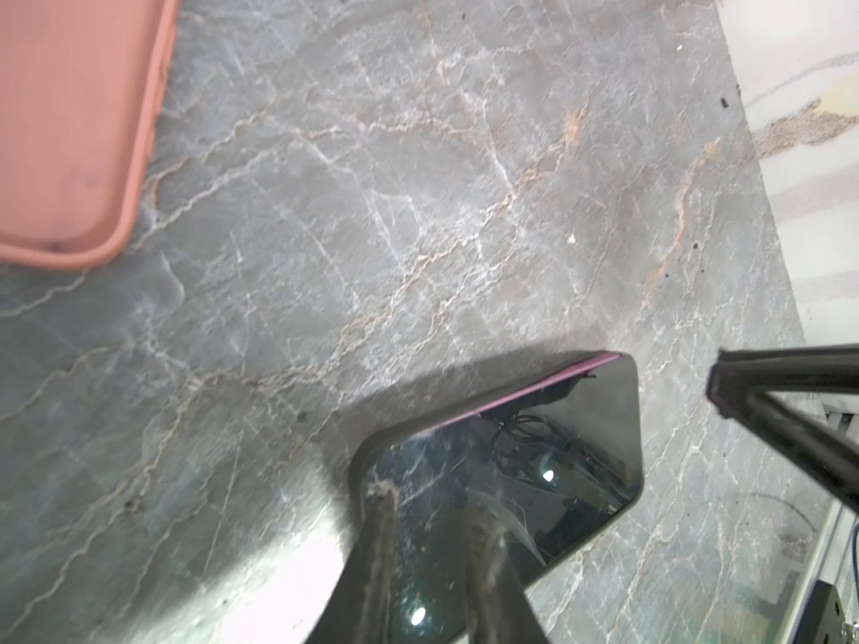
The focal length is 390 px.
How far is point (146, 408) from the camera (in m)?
0.103
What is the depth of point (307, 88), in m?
0.135
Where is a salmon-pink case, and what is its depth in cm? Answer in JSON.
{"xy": [21, 49], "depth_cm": 9.6}
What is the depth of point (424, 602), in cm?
13.5
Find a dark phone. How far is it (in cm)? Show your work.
Pixel: (536, 453)
Opposite edges: (476, 399), (539, 575)
Size in pixels = √((539 - 476)² + (575 - 399)²) = 187 px
True size ≈ 7.5 cm
Depth = focal length × true size / size in pixels = 390 × 7.5 / 187 = 15.6 cm
